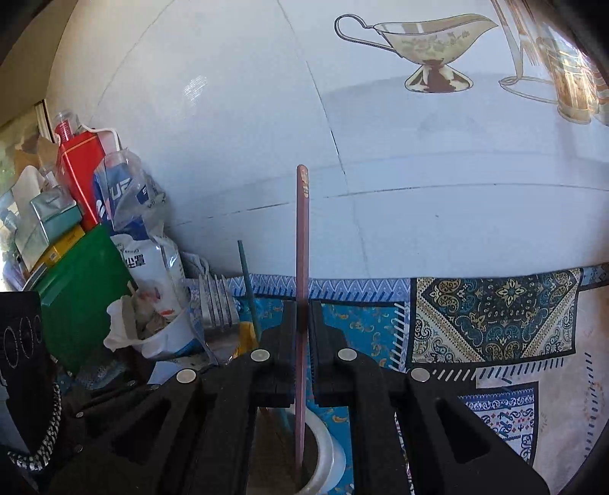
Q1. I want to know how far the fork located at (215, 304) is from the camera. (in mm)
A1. 280 millimetres.

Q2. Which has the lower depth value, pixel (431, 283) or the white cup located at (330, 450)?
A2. The white cup located at (330, 450).

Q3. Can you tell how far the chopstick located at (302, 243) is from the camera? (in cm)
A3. 12.7 centimetres.

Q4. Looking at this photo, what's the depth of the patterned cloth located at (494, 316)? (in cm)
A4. 18.7 centimetres.

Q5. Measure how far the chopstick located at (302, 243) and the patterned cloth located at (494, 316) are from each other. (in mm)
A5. 238 millimetres.

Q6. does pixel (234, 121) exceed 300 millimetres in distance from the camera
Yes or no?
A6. No.

